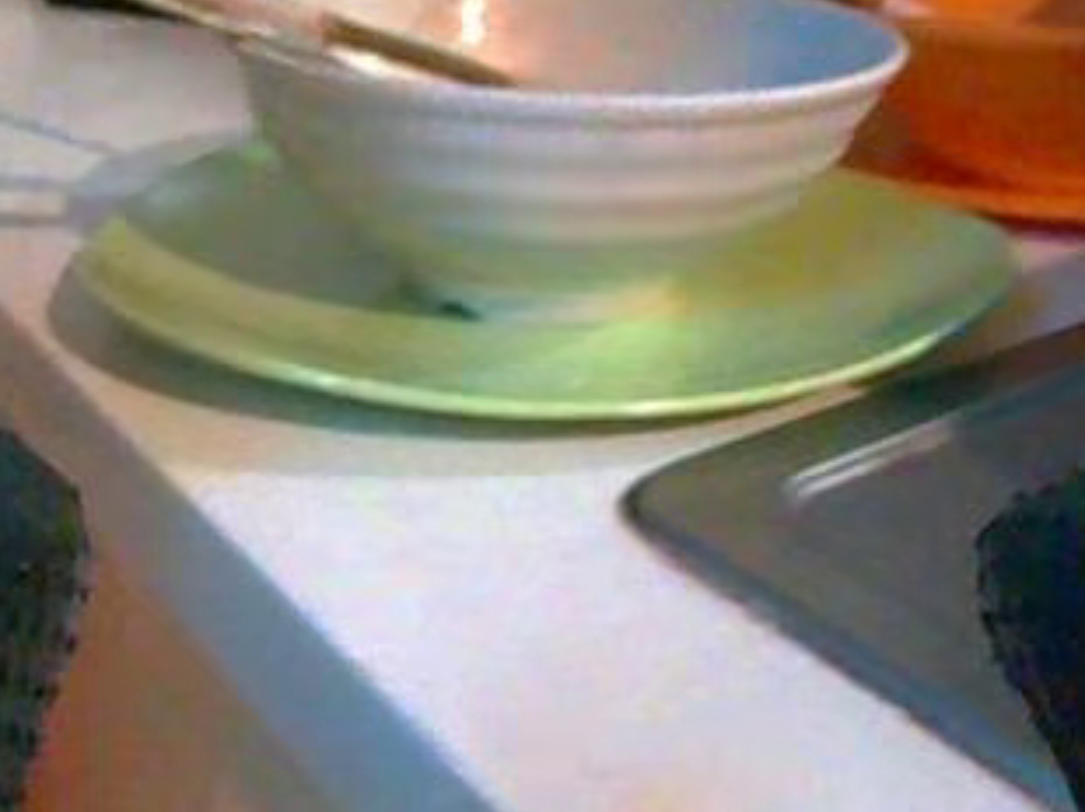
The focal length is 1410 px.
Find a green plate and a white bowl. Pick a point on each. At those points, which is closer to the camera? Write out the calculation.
Green plate: pixel (225, 264), depth ≈ 34.2 cm
White bowl: pixel (684, 106), depth ≈ 26.2 cm
Compare the depths: 26.2 < 34.2
Closer: white bowl
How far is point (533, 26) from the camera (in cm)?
37.9
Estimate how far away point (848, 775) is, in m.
0.198
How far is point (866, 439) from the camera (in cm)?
28.4
